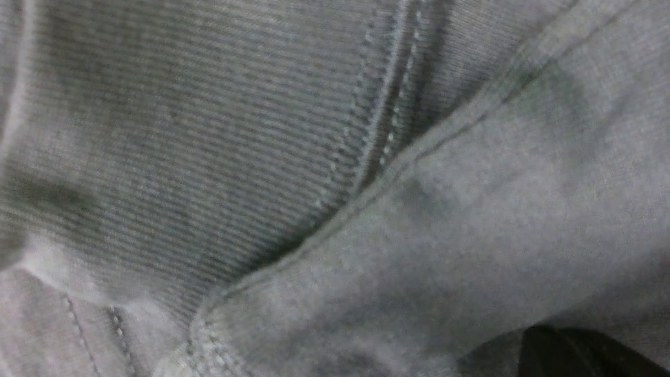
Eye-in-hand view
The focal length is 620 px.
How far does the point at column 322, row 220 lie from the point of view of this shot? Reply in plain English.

Roughly 9.7 centimeters from the viewpoint.

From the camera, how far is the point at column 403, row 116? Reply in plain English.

It's about 9.3 centimeters away.

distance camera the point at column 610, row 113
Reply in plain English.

Close to 9.0 centimeters.

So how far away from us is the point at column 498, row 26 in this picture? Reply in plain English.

Around 9.0 centimeters.

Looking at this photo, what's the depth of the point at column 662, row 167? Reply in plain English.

The point at column 662, row 167 sits about 9.3 centimeters away.

